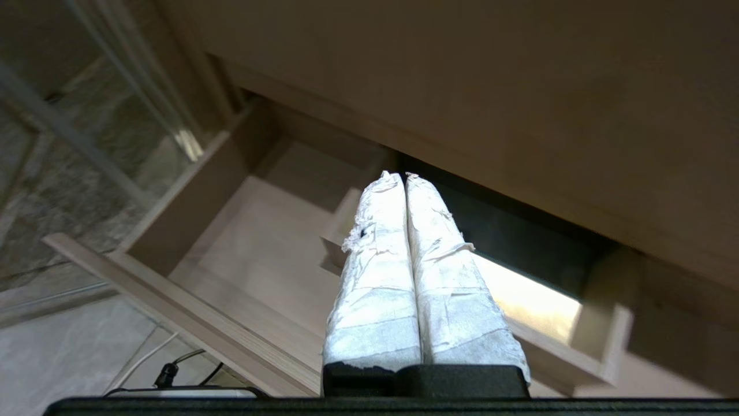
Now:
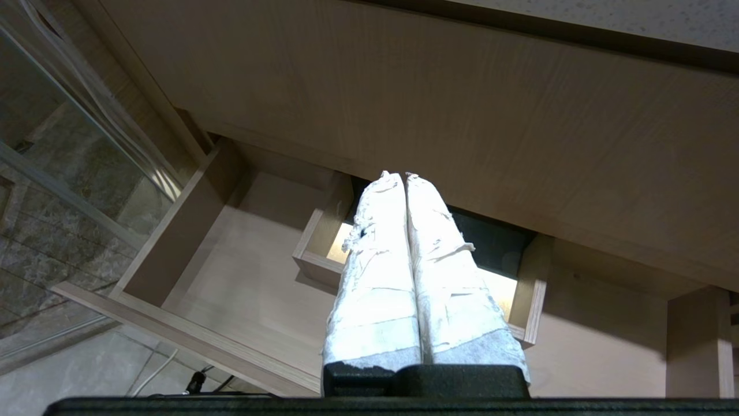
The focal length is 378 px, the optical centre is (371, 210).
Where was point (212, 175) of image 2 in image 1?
[240, 139]
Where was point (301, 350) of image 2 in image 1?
[317, 348]
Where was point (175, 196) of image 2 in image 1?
[196, 157]
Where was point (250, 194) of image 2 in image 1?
[279, 164]
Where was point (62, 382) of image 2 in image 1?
[60, 345]
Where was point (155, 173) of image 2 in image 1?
[178, 132]
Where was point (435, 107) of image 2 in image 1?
[537, 55]
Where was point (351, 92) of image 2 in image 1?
[424, 31]
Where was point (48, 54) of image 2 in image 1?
out of view
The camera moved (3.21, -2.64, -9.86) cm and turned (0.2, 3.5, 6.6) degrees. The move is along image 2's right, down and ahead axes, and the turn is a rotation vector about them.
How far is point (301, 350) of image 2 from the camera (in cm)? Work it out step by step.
Match in image 1: (317, 348)
Lens distortion: small
Corrected for the turn = (317, 348) rotated by (-0.2, -3.5, -6.6) degrees = (310, 357)
Shift in x = 310 - 301 = 9 px, too small to triangulate
Estimated depth ≈ 66.0 cm
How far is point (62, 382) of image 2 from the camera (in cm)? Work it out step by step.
Match in image 1: (60, 345)
Lens distortion: small
Corrected for the turn = (60, 345) rotated by (-0.2, -3.5, -6.6) degrees = (38, 392)
Shift in x = 38 - 62 = -24 px
Pixels from centre = 38 - 371 = -333 px
Depth = (focal length · move right - pixels from centre · move ahead) / shift = (378 · 3.21 - (-333) · (-9.86)) / (-24) = (1213.38 - 3283.38) / (-24) = -2070 / (-24) = 86.2 cm
